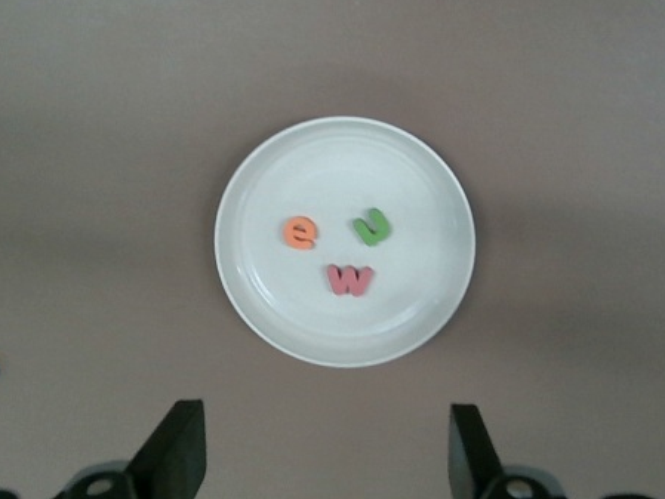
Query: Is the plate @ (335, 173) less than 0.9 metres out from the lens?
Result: yes
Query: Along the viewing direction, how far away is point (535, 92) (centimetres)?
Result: 41.9 centimetres
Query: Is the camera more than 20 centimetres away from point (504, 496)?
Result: no
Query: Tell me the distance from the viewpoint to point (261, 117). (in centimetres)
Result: 44.0 centimetres
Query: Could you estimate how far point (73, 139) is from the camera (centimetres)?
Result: 45.6 centimetres
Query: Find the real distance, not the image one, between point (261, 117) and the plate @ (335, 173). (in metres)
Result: 0.071 metres
